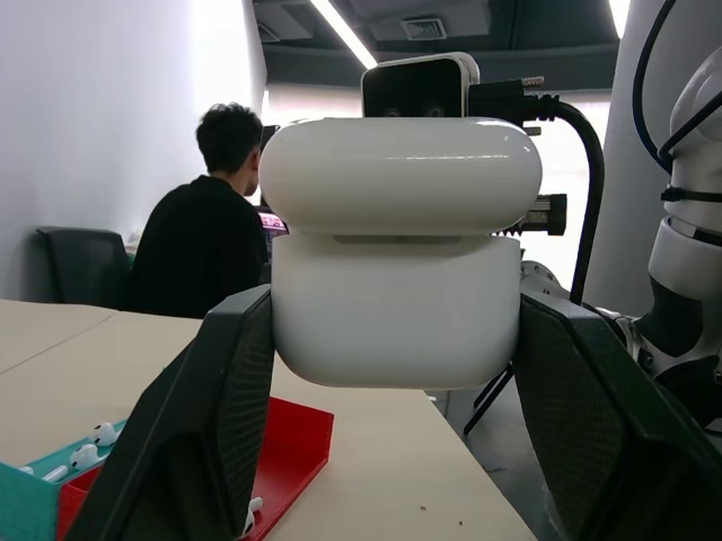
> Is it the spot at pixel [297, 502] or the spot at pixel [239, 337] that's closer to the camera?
The spot at pixel [239, 337].
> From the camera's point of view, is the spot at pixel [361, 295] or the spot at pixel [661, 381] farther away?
The spot at pixel [661, 381].
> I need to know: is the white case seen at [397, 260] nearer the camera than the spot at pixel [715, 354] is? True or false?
True.
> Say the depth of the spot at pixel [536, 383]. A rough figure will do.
Around 8 cm.
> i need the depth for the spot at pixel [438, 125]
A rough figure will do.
Around 8 cm.
